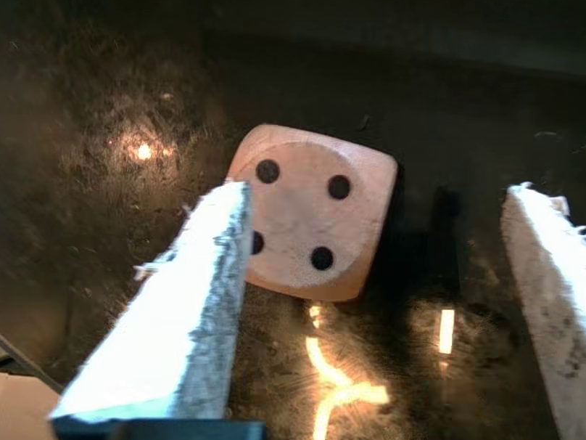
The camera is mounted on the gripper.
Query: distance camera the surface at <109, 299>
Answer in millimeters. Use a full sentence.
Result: The surface at <109, 299> is at a depth of 209 millimeters.
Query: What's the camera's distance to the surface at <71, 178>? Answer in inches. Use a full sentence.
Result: The surface at <71, 178> sits 8.3 inches from the camera.
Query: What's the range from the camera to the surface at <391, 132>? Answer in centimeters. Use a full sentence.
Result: Along the camera's viewing axis, the surface at <391, 132> is 19.2 centimeters out.
